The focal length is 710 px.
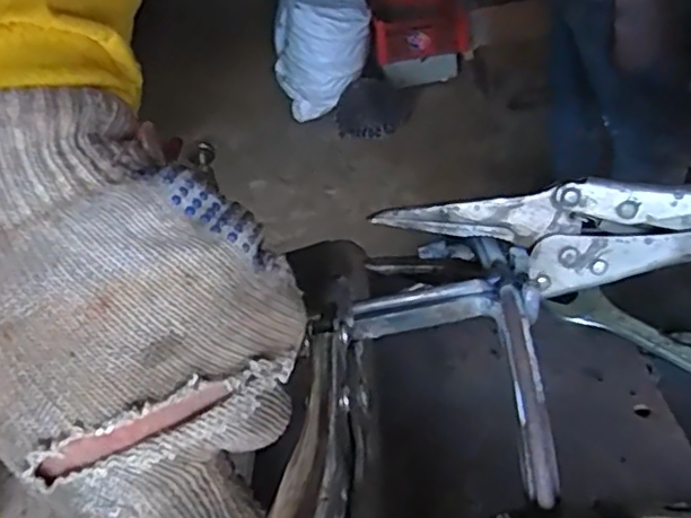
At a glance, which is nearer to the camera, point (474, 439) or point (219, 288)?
point (219, 288)

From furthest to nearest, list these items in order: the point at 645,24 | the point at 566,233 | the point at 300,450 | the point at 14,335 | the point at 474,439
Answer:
the point at 645,24
the point at 474,439
the point at 566,233
the point at 300,450
the point at 14,335

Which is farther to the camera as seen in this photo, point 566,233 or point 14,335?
point 566,233

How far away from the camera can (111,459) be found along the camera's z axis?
193 millimetres

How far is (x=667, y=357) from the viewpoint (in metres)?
0.391

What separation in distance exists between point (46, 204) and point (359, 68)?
229.0cm

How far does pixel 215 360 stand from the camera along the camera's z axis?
0.201m

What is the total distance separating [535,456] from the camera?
0.743 feet

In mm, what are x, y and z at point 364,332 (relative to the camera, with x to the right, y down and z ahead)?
(8, 28, 278)

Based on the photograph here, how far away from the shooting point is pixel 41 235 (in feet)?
0.642

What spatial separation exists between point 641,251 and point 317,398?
0.158m

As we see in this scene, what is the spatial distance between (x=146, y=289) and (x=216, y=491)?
2.37 inches

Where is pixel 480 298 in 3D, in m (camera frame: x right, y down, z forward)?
(0.052, 0.015, 0.269)

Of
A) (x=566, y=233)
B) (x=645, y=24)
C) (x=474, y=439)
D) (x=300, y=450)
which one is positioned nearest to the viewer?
(x=300, y=450)

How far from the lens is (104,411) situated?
0.622 feet

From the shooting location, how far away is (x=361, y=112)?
2.243 m

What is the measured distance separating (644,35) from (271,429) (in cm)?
111.4

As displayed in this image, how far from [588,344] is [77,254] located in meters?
0.309

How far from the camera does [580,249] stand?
11.53 inches

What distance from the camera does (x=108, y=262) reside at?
0.193m

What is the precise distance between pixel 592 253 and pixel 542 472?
0.348 feet

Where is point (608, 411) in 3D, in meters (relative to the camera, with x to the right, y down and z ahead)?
(0.140, 0.080, 0.377)

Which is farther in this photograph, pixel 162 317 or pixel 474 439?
pixel 474 439
